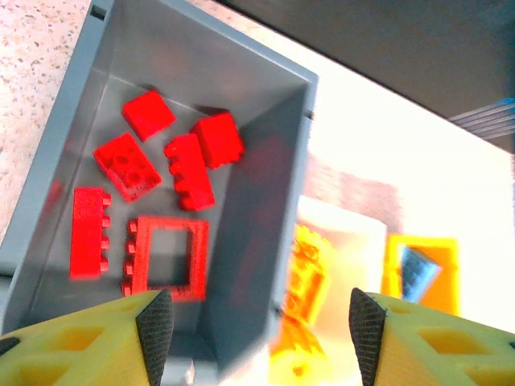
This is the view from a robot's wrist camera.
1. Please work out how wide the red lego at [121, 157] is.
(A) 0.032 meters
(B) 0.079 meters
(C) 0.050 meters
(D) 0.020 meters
A
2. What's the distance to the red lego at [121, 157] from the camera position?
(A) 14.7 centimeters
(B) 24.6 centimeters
B
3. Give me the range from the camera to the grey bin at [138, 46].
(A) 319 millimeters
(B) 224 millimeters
B
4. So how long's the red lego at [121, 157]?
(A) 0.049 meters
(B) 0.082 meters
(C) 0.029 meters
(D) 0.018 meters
A
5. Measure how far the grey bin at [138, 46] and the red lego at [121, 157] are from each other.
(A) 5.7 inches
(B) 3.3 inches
B
